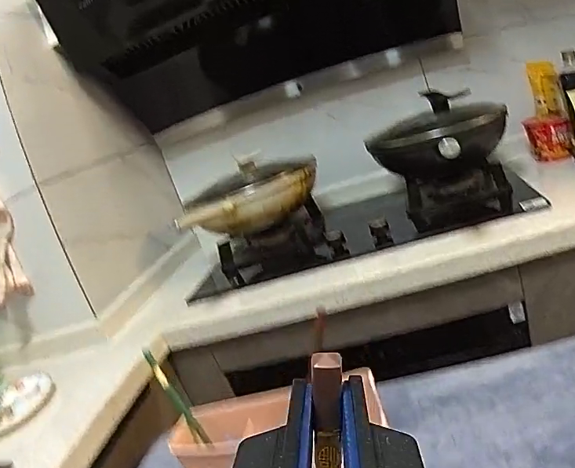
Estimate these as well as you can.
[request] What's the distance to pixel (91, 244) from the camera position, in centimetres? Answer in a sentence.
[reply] It's 100.8 cm away.
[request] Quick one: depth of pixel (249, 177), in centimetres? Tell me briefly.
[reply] 105.5 cm, roughly.
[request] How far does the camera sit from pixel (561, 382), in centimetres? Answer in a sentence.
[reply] The camera is 46.3 cm from pixel (561, 382).
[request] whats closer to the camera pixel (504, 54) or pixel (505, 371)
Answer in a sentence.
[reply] The closer one is pixel (505, 371).
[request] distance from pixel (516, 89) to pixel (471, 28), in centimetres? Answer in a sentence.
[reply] They're about 20.9 cm apart.
